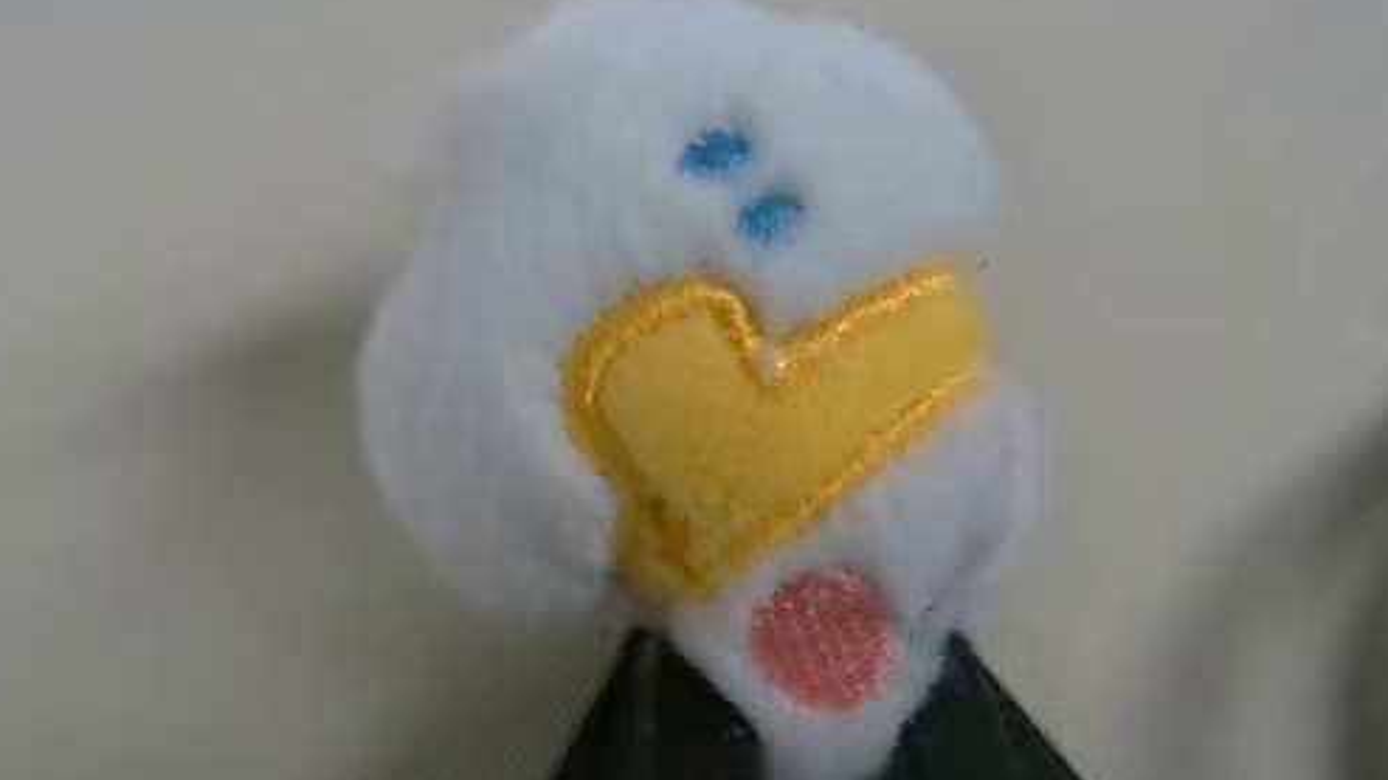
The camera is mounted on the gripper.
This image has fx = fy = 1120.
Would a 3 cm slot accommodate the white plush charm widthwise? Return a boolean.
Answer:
False
